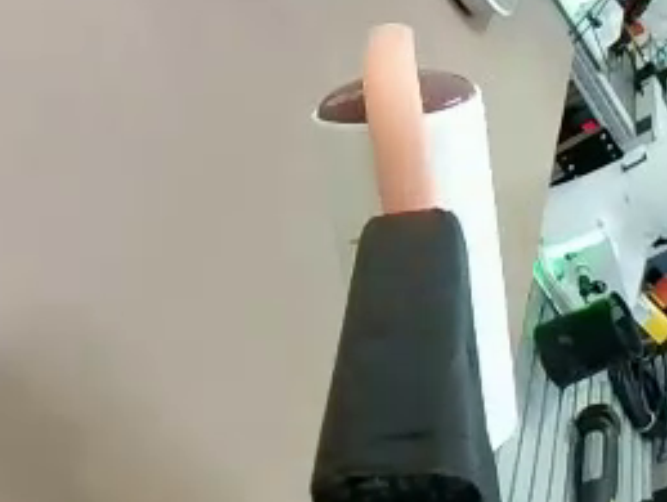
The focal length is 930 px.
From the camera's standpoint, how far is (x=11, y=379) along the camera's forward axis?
27.5 cm

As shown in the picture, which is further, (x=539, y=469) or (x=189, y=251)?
(x=539, y=469)

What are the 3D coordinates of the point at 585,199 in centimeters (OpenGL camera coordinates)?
(31.5, 6.9, -113.9)

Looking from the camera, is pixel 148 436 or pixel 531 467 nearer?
pixel 148 436

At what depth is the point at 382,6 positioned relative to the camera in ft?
2.221

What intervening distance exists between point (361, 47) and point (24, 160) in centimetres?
32.8

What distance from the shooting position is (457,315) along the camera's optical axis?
12.2cm

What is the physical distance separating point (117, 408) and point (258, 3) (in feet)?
0.950

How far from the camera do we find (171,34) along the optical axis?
17.03 inches

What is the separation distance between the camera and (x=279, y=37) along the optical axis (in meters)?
0.520

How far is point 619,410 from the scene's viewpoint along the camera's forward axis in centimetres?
111.3

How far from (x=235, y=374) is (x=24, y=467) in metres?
0.112

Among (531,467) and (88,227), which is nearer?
(88,227)

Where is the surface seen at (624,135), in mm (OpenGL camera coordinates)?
(739, 312, -2302)

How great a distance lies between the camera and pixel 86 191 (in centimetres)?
34.0

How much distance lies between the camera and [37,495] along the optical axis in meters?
0.262

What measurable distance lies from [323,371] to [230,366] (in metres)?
0.062
